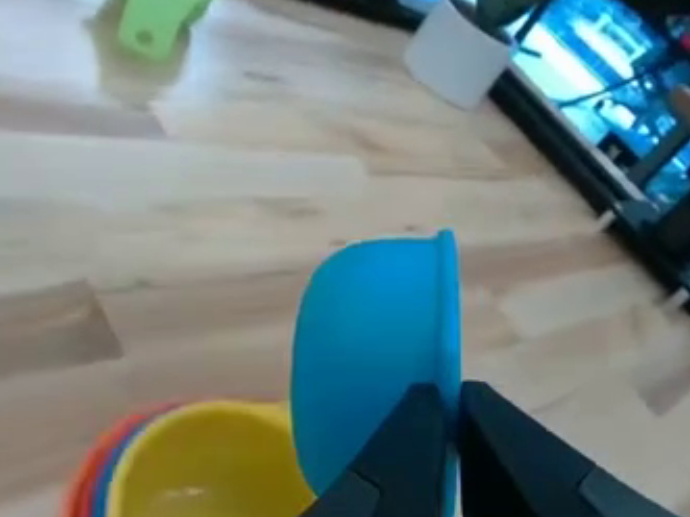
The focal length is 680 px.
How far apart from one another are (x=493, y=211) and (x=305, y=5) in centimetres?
24.0

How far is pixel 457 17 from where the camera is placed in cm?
62.9

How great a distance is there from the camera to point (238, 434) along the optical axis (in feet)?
0.657

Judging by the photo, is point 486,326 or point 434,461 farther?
point 486,326

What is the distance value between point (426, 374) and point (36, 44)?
1.064ft

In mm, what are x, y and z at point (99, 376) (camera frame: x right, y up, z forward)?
(-89, -43, 247)

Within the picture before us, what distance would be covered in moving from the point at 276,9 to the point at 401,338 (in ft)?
1.584

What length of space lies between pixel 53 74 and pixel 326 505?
0.334 m

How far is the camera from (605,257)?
57.4cm

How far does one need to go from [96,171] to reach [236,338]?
102 millimetres

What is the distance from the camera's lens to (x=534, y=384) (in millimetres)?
381

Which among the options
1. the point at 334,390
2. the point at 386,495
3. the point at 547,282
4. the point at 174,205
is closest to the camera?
the point at 386,495

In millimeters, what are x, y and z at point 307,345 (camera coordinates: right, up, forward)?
(-6, -15, 119)

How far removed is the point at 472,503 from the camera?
0.291ft

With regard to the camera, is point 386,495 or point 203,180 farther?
point 203,180

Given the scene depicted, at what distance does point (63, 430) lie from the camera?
227 mm

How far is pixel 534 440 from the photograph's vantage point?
0.261 feet

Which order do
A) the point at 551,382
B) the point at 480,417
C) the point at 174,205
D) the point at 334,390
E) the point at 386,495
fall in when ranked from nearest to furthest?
the point at 386,495, the point at 480,417, the point at 334,390, the point at 174,205, the point at 551,382

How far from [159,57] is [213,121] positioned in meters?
0.055

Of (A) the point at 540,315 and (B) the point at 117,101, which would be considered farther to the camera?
(A) the point at 540,315

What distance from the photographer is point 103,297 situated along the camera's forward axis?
272mm

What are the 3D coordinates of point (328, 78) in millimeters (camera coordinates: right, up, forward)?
(-11, 131, 506)

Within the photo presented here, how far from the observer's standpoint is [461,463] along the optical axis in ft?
0.302
